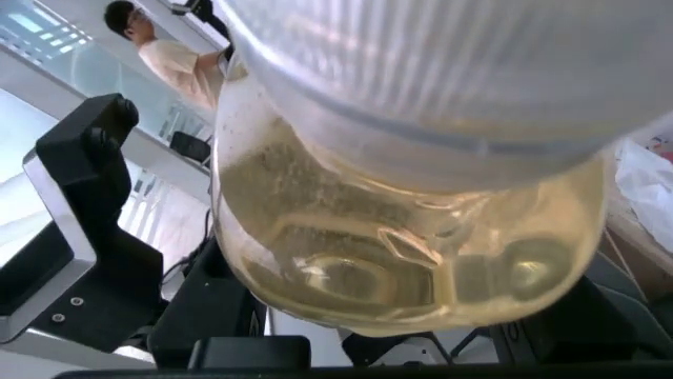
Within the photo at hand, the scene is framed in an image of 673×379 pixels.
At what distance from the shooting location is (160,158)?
246.9 cm

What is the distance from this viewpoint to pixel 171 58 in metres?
2.110

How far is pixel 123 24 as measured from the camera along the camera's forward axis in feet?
5.962

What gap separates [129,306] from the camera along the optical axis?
24.7 centimetres

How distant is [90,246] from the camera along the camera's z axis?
0.679 ft

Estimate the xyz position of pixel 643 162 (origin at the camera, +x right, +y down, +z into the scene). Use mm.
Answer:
(377, -28, 419)

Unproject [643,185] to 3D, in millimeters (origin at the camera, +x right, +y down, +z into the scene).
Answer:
(342, 0, 379)

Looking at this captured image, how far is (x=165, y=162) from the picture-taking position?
8.170 ft

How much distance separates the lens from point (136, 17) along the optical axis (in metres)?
1.847

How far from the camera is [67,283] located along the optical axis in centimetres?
21.8

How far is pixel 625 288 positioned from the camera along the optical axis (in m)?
0.929
